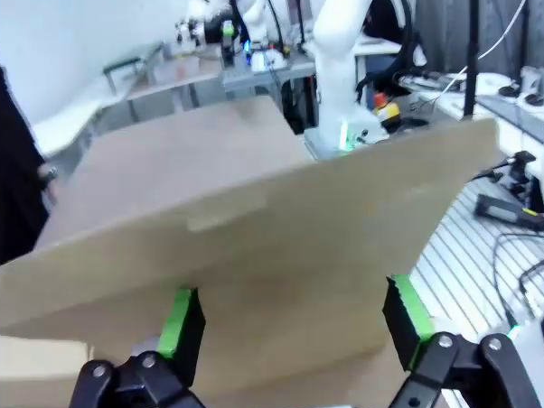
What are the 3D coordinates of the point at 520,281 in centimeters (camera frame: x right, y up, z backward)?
(46.3, -14.3, -47.3)

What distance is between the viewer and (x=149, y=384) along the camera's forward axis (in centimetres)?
8.0

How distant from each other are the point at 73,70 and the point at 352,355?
3903 mm

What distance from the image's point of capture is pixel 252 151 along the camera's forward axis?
0.717 metres

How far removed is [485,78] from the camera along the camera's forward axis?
1.123 meters

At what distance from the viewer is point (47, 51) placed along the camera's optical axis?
2.480 meters

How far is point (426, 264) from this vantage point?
1.856ft

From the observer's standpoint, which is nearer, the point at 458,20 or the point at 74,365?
the point at 74,365

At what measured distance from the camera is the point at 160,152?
2.593 ft

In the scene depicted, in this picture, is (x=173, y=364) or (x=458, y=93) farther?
(x=458, y=93)

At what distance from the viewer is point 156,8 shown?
299.0cm

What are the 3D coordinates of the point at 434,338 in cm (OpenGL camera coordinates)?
(5.3, -4.4, -9.2)

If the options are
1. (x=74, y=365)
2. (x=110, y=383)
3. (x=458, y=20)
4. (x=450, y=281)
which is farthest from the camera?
(x=458, y=20)

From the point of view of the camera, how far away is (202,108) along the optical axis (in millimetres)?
1013

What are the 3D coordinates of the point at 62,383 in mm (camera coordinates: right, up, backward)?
(-205, -175, -239)

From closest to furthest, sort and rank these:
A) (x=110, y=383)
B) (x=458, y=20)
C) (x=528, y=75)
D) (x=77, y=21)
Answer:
(x=110, y=383) < (x=528, y=75) < (x=458, y=20) < (x=77, y=21)

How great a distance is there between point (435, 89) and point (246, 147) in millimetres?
734

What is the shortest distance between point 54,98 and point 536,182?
12.100ft

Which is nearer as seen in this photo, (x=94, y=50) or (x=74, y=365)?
(x=74, y=365)

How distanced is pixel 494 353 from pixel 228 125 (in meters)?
0.850

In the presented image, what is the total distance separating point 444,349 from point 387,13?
2624 millimetres

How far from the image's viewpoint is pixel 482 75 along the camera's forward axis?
1.170 meters

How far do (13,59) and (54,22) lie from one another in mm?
803
